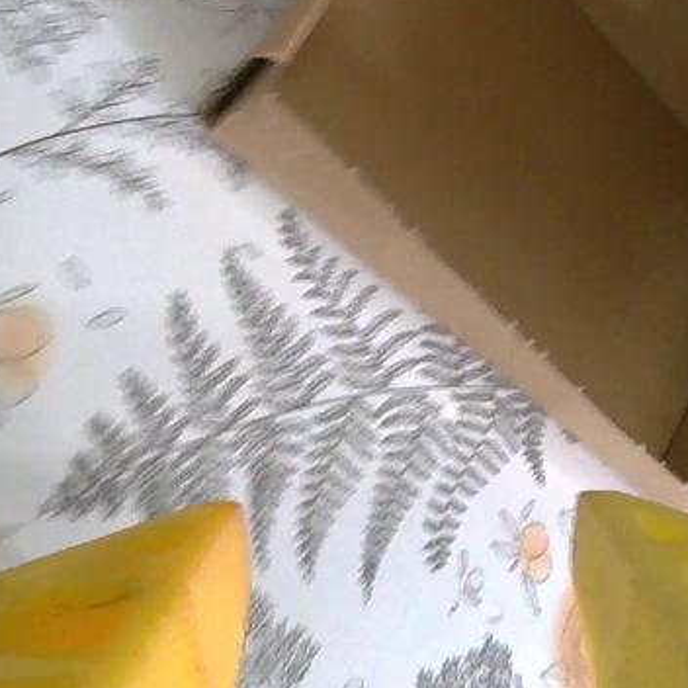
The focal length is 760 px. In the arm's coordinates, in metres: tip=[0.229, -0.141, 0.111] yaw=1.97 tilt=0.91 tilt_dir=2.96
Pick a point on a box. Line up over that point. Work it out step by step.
Box: at (645, 77)
Going straight down, the gripper lands at: (162, 503)
Gap right in the image ≈ 0.172 m
Gap up in the image ≈ 0.150 m
Image right, in the arm's axes = (cos(yaw), sin(yaw)) = (cos(1.97), sin(1.97)) = (-0.389, 0.921)
Image up, in the arm's axes = (-sin(yaw), cos(yaw)) = (-0.921, -0.389)
Move = gap right × image right + gap up × image up = 0.172 × (-0.389, 0.921) + 0.150 × (-0.921, -0.389) = (-0.205, 0.100) m
New position = tip + move = (0.229, -0.141) + (-0.205, 0.100) = (0.024, -0.041) m
Length of the move = √((-0.205)² + 0.100²) = 0.228 m
Already lined up (within 0.02 m)? 0.228 ≥ 0.02, so no
